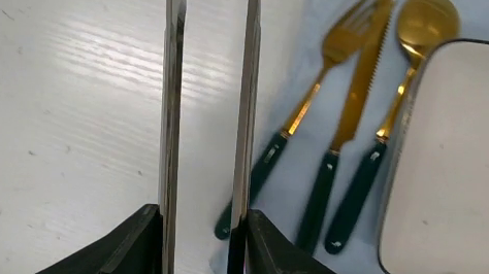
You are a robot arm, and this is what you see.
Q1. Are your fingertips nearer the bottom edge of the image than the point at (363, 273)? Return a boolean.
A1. False.

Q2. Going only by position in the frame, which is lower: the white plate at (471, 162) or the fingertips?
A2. In the frame, the fingertips appear lower than the white plate at (471, 162).

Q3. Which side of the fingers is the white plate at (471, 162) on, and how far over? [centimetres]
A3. Lining my fingers up with the white plate at (471, 162) takes a sideways move of 16.9 centimetres right.

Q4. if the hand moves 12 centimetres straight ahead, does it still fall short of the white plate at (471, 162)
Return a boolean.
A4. false

